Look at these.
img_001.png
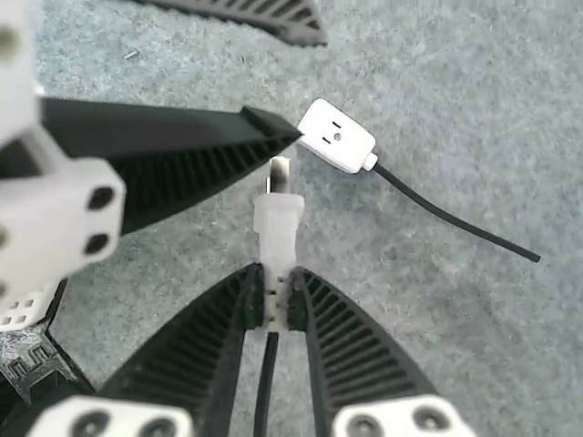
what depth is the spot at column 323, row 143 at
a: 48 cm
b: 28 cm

b

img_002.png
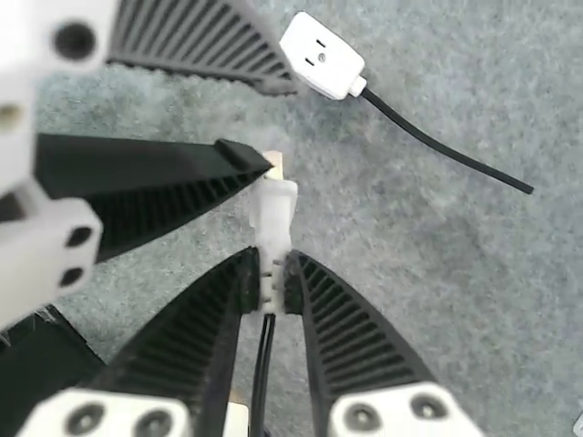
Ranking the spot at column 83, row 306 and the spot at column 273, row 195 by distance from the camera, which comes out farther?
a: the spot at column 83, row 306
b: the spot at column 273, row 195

a

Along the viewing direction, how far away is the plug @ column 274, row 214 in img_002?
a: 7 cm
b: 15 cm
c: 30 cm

b

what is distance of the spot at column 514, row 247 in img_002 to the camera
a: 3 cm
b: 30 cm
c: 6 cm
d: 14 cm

b

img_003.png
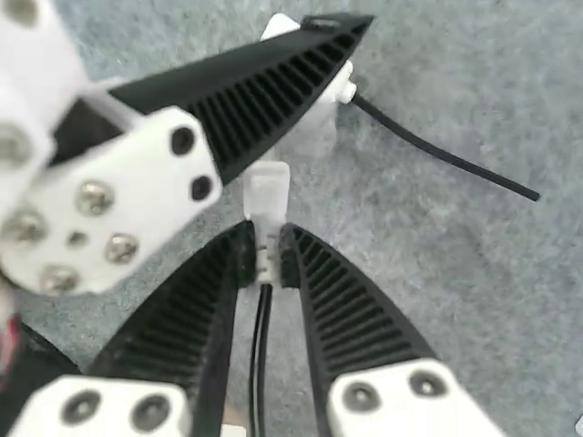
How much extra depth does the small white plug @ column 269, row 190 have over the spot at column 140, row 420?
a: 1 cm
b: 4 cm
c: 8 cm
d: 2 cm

c

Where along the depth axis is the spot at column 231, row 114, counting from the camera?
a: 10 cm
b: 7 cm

a

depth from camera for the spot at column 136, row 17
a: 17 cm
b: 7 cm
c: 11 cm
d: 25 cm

d

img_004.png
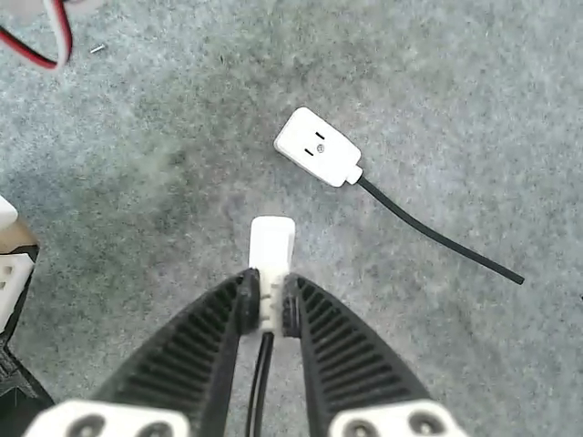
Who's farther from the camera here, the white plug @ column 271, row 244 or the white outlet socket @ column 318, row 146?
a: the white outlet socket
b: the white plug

a

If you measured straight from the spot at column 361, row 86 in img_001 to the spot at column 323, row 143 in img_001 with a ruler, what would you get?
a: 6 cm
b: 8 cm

a

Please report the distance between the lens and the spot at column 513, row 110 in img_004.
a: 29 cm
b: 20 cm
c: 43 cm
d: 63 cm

a

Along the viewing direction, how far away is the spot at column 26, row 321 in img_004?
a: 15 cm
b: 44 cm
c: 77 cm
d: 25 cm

d

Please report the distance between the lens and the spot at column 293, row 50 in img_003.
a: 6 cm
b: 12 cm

b

